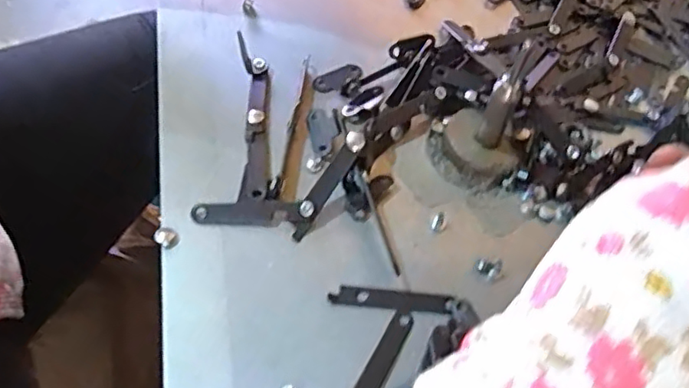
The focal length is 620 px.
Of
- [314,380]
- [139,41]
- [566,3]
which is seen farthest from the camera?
[139,41]

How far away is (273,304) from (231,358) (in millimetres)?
26

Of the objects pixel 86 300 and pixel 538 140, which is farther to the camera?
pixel 86 300

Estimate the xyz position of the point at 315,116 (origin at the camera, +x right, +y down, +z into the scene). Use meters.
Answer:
(-0.014, -0.039, 0.308)

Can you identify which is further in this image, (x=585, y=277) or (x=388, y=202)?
(x=388, y=202)

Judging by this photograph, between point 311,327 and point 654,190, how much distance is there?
0.456ft

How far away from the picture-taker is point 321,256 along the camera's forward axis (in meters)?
0.264

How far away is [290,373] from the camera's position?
23.3cm

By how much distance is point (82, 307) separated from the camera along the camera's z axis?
1.961ft

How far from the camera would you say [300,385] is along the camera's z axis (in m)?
0.230

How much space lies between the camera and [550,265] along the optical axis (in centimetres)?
16.1

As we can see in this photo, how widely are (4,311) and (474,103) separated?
284 mm

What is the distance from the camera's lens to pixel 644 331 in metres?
0.142

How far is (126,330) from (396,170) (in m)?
0.420

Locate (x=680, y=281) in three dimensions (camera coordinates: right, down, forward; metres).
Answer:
(0.082, 0.021, 0.145)

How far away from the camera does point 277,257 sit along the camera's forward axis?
0.862 ft

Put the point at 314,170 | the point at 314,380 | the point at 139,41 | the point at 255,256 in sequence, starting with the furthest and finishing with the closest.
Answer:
the point at 139,41
the point at 314,170
the point at 255,256
the point at 314,380

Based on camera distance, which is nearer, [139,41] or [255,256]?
[255,256]

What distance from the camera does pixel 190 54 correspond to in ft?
1.073

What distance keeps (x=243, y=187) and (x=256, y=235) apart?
0.077 feet

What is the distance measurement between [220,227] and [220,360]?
58 millimetres

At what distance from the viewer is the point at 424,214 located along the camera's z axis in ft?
0.924

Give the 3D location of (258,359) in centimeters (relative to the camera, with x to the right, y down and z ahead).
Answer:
(-3.2, 6.2, 23.6)
